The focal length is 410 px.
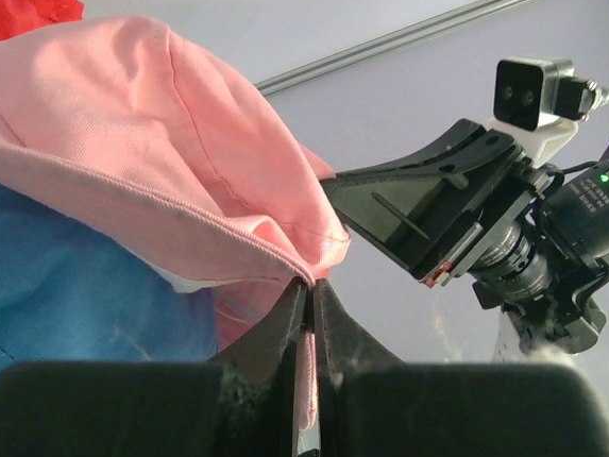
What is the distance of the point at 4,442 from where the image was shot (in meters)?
0.031

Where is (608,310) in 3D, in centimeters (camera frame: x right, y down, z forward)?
(63.6, 17.2, 83.3)

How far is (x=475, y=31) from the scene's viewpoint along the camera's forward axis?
920 millimetres

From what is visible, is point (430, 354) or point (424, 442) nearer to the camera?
point (424, 442)

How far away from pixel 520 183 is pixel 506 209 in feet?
0.057

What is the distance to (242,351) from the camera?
8.2 centimetres

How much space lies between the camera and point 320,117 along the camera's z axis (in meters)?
0.993

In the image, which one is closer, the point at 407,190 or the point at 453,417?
the point at 453,417

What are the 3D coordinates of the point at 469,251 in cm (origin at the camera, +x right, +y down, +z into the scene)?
(10.0, 1.4, 24.8)

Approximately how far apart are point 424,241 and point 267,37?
2.305 feet

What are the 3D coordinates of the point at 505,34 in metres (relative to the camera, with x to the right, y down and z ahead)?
(0.451, -0.435, 0.905)

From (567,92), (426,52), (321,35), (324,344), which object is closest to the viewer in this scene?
(324,344)

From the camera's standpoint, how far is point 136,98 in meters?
0.191

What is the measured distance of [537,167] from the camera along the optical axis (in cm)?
26.0

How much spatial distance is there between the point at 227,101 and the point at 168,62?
0.032 meters

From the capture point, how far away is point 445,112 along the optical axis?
36.71 inches

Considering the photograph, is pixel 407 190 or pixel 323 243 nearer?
pixel 323 243

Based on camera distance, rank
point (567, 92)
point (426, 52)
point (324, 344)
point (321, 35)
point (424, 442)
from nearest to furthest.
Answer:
point (424, 442)
point (324, 344)
point (567, 92)
point (321, 35)
point (426, 52)

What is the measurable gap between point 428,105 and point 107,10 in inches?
26.10

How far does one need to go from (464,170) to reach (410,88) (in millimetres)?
786

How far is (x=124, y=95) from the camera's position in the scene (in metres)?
0.187

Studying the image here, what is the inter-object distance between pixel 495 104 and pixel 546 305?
0.527ft

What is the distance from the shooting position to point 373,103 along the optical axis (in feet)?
3.175
